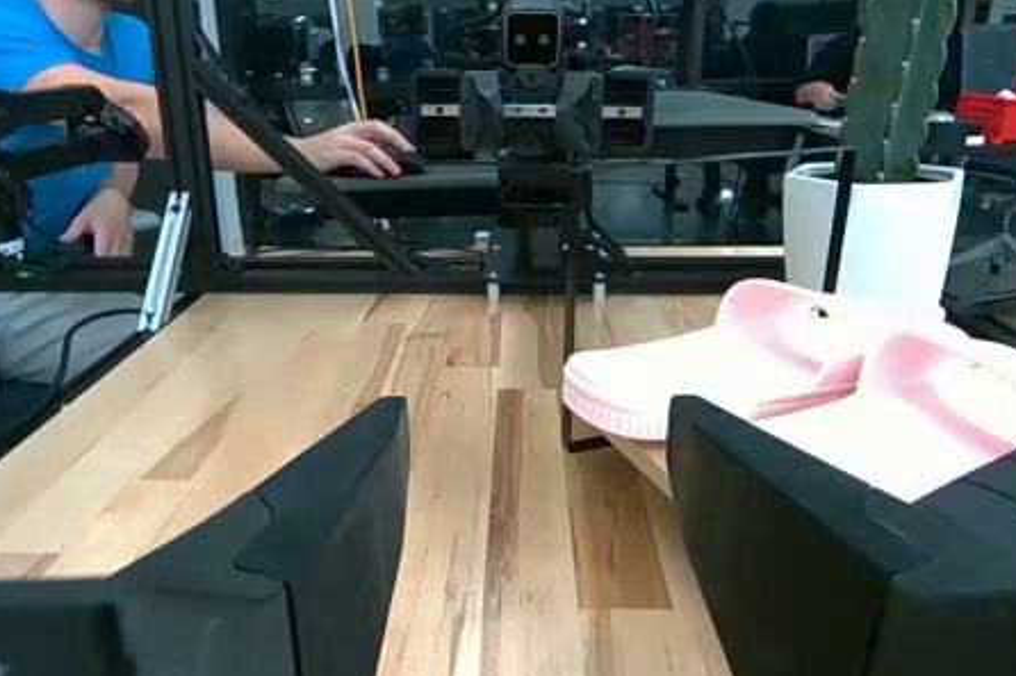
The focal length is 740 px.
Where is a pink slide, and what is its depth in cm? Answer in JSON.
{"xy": [771, 363], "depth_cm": 42.6}
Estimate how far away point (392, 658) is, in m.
0.311
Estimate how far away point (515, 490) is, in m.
0.429
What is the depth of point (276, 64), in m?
3.629
